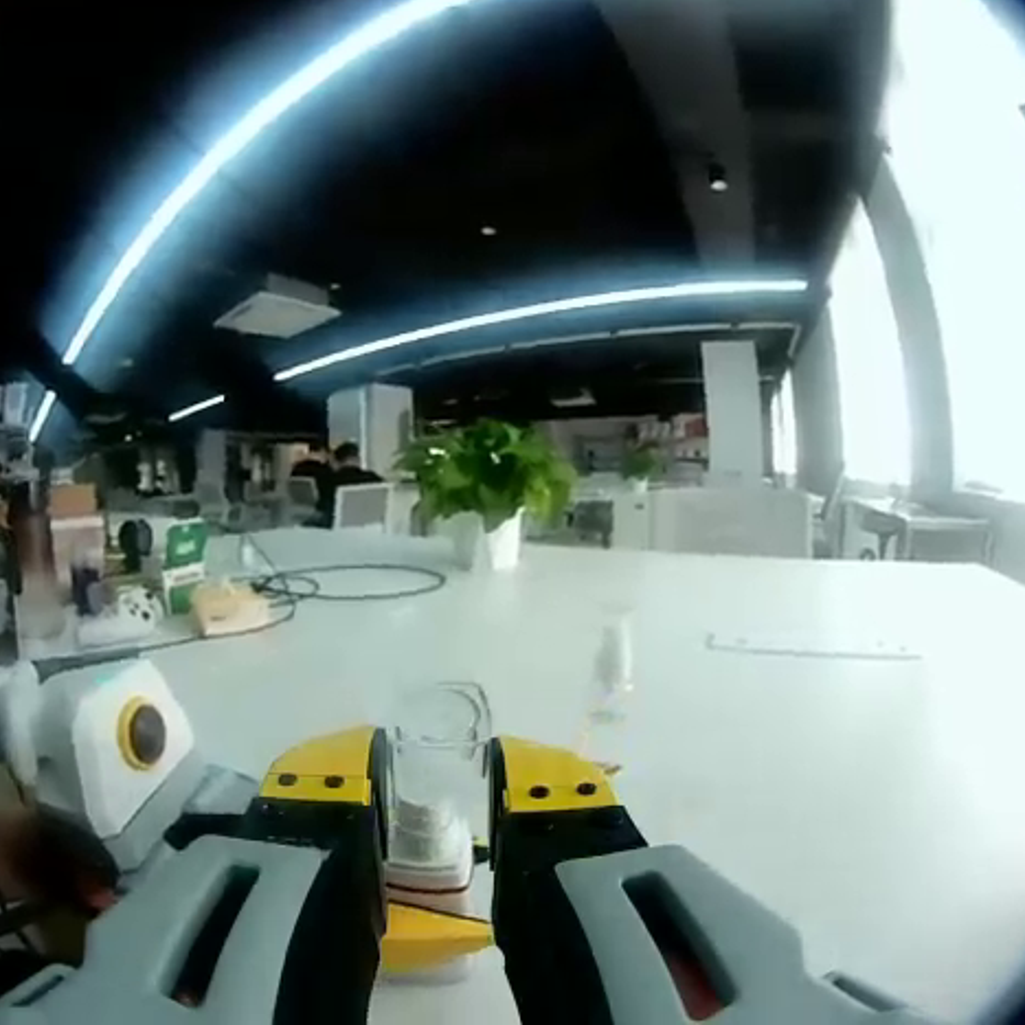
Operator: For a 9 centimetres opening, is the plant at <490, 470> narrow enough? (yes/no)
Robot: No.
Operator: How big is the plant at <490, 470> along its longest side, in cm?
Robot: 29.6
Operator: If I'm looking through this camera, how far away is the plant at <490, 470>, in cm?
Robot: 87.0
